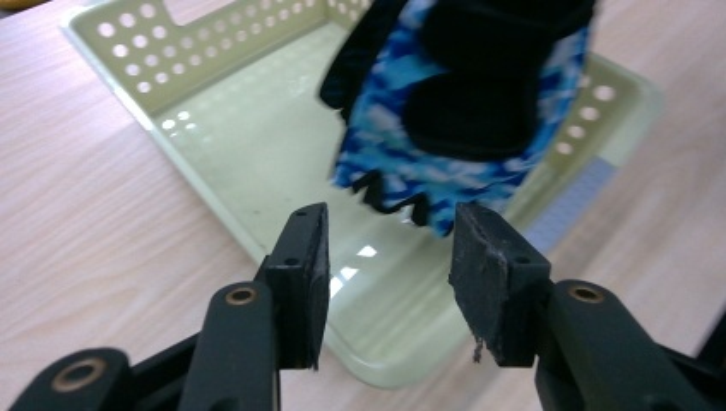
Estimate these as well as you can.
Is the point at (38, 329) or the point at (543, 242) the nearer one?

the point at (543, 242)

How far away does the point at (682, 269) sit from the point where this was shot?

22.2 cm

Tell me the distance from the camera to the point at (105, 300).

21.6 cm

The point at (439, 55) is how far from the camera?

13.3 cm

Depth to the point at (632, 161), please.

26.7 cm

